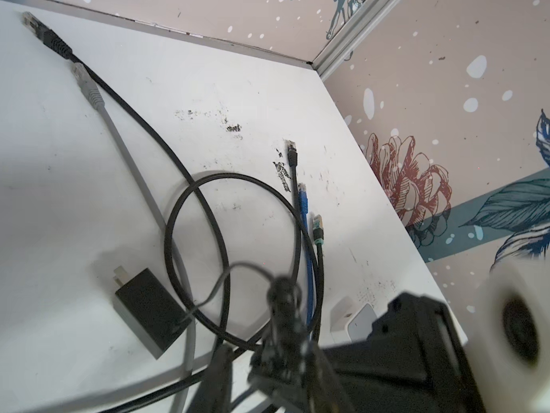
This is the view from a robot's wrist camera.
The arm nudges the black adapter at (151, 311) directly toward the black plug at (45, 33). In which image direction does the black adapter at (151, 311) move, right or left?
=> Left
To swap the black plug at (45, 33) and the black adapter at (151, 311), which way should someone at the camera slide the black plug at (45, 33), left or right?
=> Right
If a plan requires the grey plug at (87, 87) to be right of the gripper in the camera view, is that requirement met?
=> No
